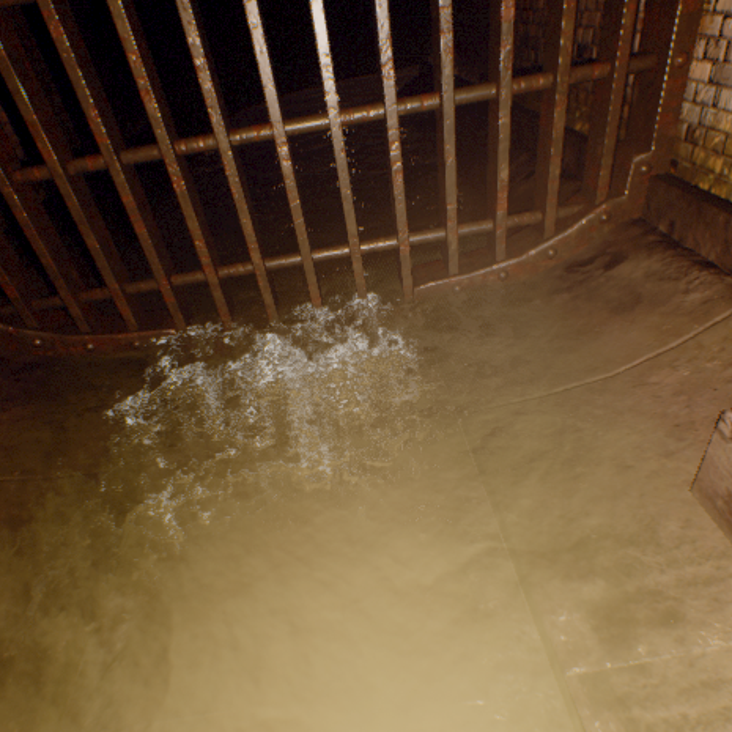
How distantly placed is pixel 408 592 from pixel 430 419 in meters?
1.00

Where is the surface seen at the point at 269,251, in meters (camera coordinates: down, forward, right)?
(-1.08, 4.98, -0.93)

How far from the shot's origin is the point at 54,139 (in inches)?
108

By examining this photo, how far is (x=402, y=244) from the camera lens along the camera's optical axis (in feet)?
10.4

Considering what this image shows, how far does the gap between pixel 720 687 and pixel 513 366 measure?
5.32ft

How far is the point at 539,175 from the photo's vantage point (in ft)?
10.4

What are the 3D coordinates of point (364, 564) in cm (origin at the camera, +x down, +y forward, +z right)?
(80, 196, -1)

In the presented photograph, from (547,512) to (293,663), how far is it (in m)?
1.08

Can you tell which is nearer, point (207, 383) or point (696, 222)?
point (696, 222)

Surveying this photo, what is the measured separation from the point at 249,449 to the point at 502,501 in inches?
52.8

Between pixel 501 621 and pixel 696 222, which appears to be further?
pixel 696 222

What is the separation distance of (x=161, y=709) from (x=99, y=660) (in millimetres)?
350

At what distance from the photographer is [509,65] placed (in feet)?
8.90

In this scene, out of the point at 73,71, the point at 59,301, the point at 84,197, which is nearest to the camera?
the point at 73,71

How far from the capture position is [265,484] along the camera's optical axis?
7.90ft

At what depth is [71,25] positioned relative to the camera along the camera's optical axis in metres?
2.55

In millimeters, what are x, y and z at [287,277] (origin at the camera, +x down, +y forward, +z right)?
(-733, 4396, -677)

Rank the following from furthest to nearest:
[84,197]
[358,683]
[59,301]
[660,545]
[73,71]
[59,301] → [84,197] → [73,71] → [660,545] → [358,683]

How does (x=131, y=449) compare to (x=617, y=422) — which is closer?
(x=617, y=422)

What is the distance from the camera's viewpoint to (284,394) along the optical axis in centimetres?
300

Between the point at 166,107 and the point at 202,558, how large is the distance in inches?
91.4

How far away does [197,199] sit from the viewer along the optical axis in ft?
10.1

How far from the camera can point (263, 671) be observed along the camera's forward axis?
5.45 ft
